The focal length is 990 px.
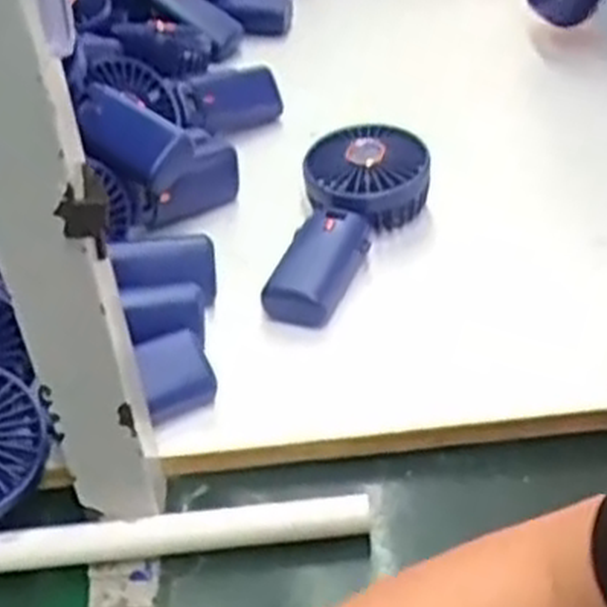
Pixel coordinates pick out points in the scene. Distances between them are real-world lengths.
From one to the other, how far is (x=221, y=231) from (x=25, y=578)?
0.294 metres

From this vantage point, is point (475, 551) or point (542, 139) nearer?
point (475, 551)

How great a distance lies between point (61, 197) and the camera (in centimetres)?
38.5

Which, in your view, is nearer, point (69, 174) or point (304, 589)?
point (69, 174)

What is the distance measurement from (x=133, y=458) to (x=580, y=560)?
8.99 inches

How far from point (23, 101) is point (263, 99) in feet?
1.406

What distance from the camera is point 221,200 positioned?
0.715m

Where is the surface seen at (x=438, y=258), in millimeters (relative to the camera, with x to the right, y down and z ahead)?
(90, -30, 659)

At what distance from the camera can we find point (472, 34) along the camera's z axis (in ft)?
2.944

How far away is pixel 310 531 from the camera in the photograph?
50.4 cm

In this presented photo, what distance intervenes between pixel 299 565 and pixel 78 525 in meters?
0.115

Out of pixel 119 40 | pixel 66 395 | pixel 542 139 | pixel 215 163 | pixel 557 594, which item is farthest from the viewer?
pixel 542 139

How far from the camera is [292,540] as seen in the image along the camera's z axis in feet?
1.656

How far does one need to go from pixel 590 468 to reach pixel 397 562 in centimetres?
13.0

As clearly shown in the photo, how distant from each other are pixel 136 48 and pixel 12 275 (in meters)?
0.434

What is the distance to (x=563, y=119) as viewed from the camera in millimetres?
892

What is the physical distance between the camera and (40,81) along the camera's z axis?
355 millimetres

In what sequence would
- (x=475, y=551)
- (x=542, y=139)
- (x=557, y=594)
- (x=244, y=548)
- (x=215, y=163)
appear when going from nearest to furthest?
(x=557, y=594) → (x=475, y=551) → (x=244, y=548) → (x=215, y=163) → (x=542, y=139)

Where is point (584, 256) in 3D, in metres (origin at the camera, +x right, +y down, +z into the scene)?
(0.180, -0.030, 0.630)

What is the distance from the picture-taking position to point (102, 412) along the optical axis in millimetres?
459

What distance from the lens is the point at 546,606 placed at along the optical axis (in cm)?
33.7

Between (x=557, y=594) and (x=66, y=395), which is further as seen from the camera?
(x=66, y=395)

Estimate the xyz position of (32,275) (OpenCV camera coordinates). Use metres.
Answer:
(-0.110, -0.011, 0.405)
